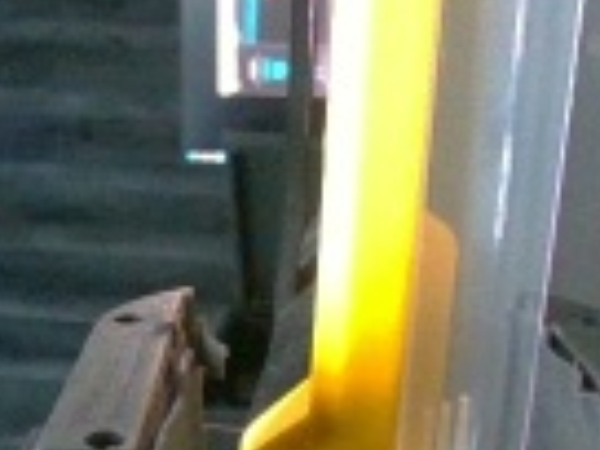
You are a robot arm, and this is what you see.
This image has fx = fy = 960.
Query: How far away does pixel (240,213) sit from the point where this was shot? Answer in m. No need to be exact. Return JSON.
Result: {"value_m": 2.01}
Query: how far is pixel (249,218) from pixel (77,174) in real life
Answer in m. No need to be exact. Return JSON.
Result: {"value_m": 0.40}
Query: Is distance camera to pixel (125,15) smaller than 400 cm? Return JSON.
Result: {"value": true}
